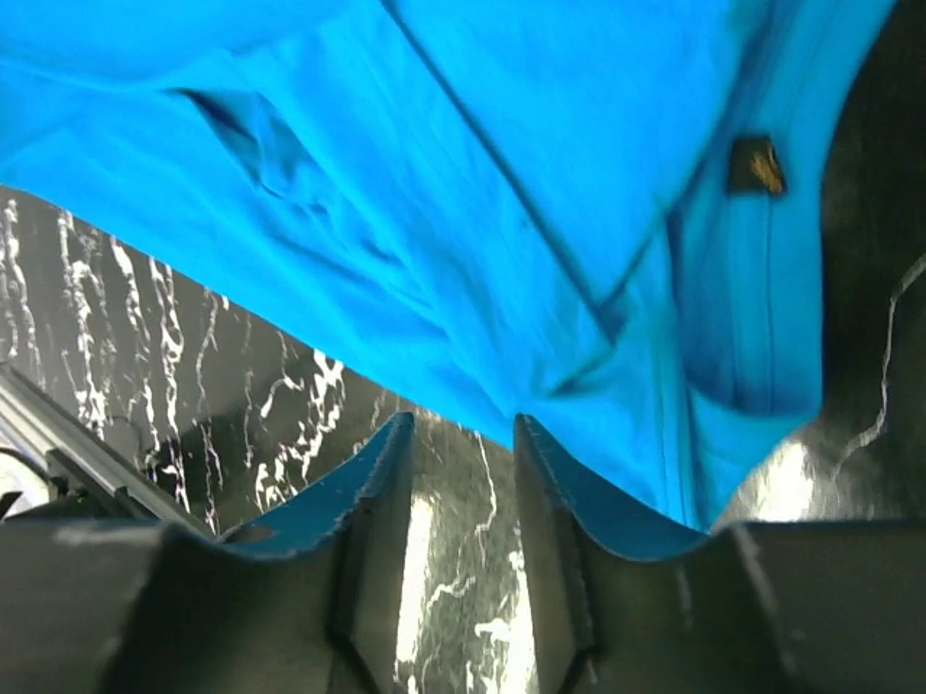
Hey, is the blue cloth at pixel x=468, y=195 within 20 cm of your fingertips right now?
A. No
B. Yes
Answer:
B
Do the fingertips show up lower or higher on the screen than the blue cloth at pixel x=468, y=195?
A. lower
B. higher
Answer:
A
